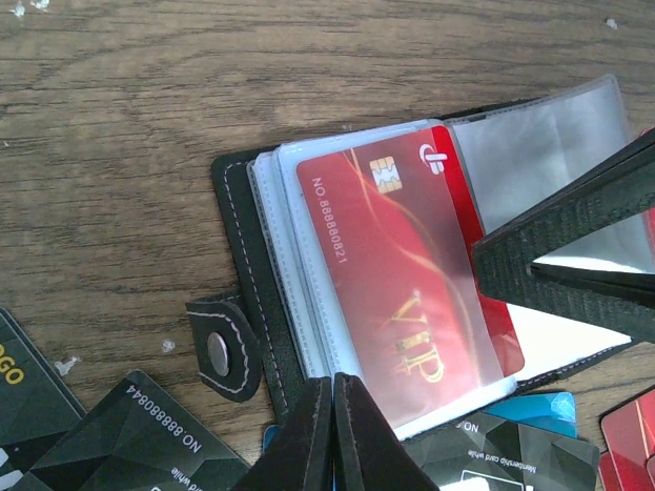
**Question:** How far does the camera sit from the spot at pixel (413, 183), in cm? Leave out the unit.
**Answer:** 13.2

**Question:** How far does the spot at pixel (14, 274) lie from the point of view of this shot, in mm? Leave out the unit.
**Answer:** 113

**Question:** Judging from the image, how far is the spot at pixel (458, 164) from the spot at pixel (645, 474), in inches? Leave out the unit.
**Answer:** 5.7

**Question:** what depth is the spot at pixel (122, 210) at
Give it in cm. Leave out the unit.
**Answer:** 12.3

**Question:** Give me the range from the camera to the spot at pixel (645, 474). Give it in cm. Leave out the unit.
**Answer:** 15.9

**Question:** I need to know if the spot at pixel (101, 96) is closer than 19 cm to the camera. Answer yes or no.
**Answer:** yes

